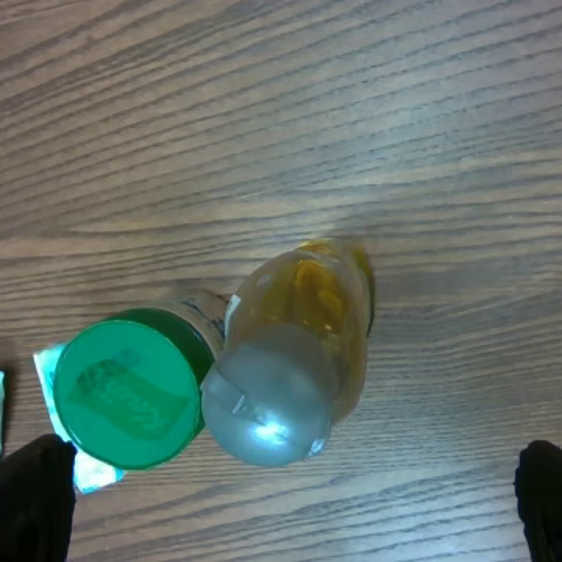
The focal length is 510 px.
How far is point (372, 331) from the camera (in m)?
0.275
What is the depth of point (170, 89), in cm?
27.5
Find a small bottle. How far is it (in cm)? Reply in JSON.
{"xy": [283, 384], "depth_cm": 11.4}
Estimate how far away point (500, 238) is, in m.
0.259
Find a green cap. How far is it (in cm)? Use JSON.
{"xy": [136, 359], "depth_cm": 20.8}
